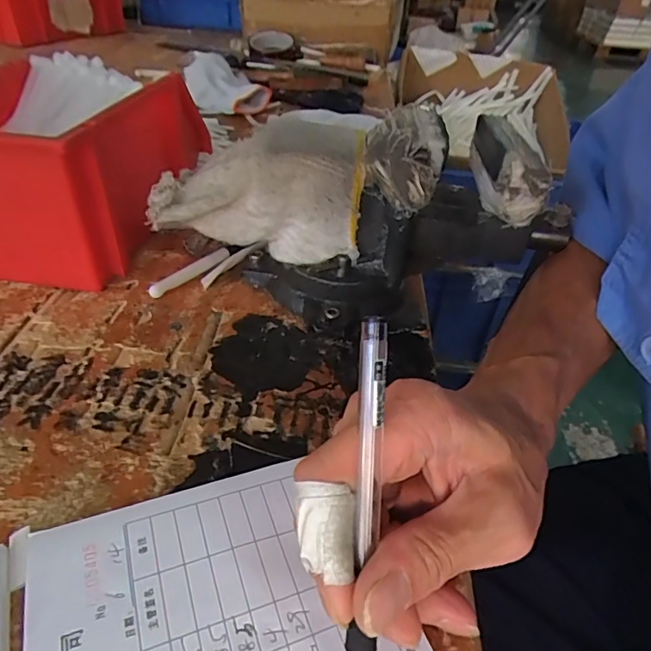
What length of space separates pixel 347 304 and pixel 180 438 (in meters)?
0.15

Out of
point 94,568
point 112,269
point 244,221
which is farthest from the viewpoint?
point 112,269

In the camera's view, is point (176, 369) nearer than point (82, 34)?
Yes

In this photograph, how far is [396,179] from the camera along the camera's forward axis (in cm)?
29.6

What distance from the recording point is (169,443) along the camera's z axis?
10.54 inches

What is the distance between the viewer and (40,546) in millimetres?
209

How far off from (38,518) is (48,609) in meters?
0.05

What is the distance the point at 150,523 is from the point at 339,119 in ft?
1.84

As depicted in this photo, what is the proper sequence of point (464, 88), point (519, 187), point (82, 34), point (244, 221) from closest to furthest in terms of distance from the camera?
point (519, 187), point (244, 221), point (464, 88), point (82, 34)

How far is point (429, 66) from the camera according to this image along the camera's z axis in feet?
3.58

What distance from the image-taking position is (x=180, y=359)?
0.32 metres

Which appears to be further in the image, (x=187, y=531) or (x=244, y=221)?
(x=244, y=221)

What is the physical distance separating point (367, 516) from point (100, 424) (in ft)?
0.56

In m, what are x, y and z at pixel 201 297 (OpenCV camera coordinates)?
(-0.092, -0.021, 0.370)

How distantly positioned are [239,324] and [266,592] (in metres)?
0.18

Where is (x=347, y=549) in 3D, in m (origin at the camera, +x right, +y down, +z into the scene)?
(0.007, 0.073, 0.162)

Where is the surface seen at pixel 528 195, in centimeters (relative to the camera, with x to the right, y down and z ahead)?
(11.8, -7.6, 29.2)

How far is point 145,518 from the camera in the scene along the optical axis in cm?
22.0

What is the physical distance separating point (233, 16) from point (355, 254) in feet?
4.87

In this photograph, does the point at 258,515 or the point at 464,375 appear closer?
the point at 258,515

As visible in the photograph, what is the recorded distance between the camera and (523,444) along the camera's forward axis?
8.10 inches

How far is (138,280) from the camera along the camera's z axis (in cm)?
38.5

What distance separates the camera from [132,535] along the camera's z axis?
21.4 cm
